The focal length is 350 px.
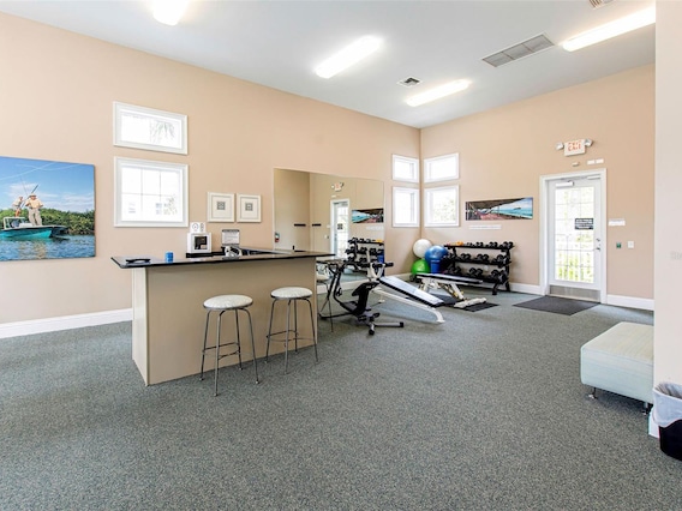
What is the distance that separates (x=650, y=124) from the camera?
5.81 m

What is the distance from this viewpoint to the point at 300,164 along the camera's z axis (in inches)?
271

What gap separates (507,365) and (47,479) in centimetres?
363

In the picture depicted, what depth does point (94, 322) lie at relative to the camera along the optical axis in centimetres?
477

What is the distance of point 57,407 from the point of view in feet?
8.52

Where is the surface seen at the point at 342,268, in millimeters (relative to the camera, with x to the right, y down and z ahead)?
(20, 184, 5137)

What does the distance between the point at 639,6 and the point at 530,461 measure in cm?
531

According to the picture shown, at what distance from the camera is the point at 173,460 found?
2.02m

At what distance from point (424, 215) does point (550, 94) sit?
3.58 m

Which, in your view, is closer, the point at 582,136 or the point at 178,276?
the point at 178,276

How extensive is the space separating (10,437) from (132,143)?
4035 mm

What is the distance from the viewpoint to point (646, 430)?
7.84ft

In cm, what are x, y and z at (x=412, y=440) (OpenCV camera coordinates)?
(45, 118, 225)

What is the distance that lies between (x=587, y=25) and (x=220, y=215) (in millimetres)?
5847

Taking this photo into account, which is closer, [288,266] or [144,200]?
[288,266]

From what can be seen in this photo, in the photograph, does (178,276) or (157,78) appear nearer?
(178,276)

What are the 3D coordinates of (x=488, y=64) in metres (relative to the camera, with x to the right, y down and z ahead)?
(2.34, -3.05, 5.68)

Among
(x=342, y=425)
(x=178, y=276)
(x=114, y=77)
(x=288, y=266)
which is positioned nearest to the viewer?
(x=342, y=425)

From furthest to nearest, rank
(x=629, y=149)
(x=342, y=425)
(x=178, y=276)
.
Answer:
1. (x=629, y=149)
2. (x=178, y=276)
3. (x=342, y=425)

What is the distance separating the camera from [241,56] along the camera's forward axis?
525cm

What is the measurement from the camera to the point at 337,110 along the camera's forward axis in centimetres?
743

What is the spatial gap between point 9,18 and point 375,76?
499 centimetres

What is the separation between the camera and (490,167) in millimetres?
7788
